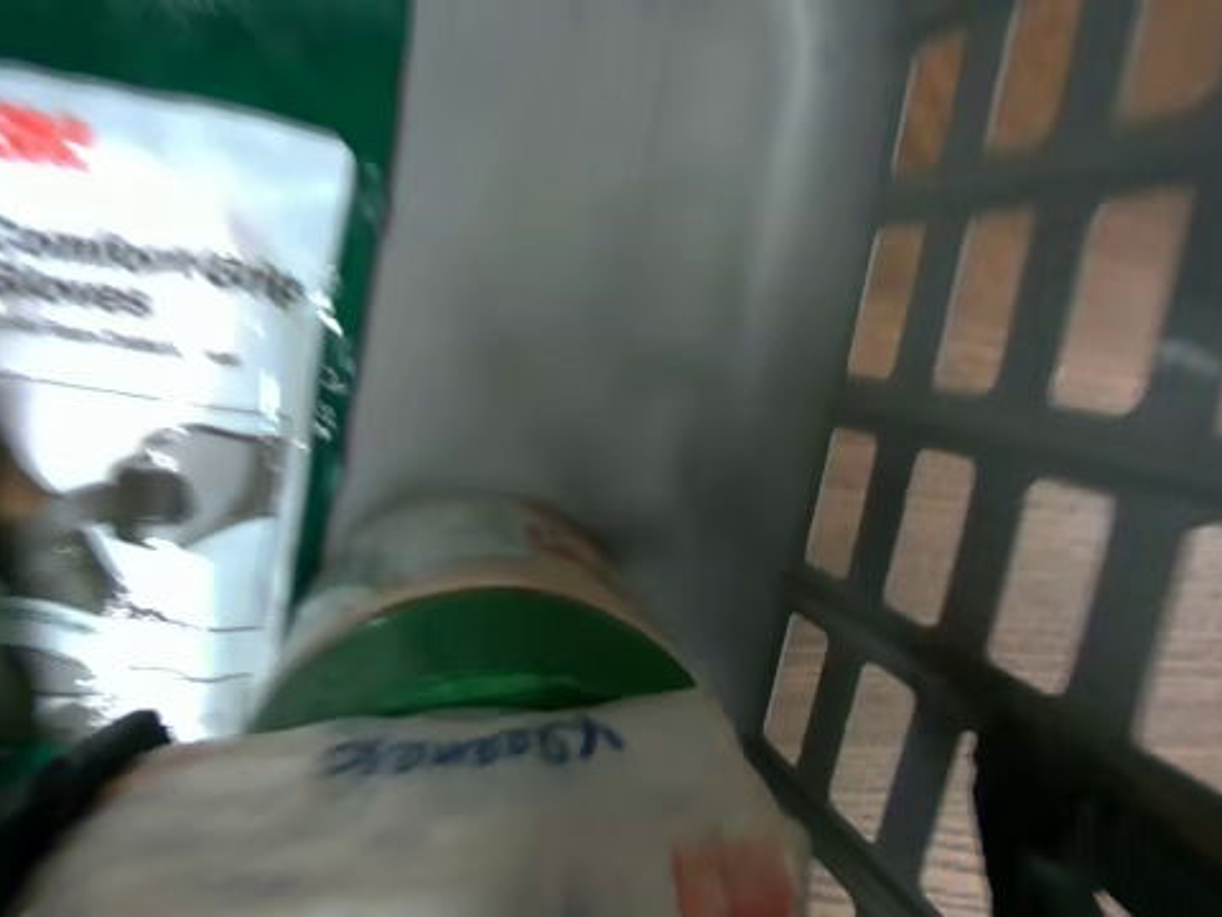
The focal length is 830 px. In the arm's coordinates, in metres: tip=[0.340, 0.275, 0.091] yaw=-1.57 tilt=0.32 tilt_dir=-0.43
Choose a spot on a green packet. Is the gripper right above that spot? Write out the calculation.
Green packet: pixel (103, 169)
Spot straight below the gripper: (531, 581)
Error right in the picture: about -0.069 m
Error up in the picture: about 0.072 m
Picture right, in the arm's axes = (cos(yaw), sin(yaw)) = (cos(-1.57), sin(-1.57)) = (0.001, -1.000)
Picture up, in the arm's axes = (-sin(yaw), cos(yaw)) = (1.000, 0.001)
Move = error right * picture right + error up * picture up = -0.069 * (0.001, -1.000) + 0.072 * (1.000, 0.001) = (0.072, 0.069) m
New position = tip + move = (0.340, 0.275) + (0.072, 0.069) = (0.412, 0.344) m
Distance to move = sqrt(0.072^2 + 0.069^2) = 0.100 m
Lined up (within 0.02 m)? 0.100 >= 0.02, so no
